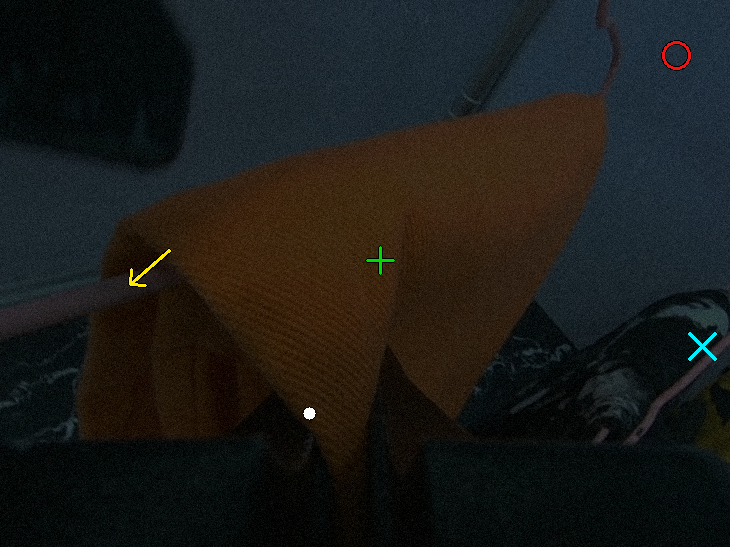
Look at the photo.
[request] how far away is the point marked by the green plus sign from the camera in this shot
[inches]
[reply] 4.0 inches.
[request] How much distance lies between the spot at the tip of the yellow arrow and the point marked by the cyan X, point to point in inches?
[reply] 17.0 inches.
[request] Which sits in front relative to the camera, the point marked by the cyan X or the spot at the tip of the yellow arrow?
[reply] The spot at the tip of the yellow arrow.
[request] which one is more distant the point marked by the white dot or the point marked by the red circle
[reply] The point marked by the red circle.
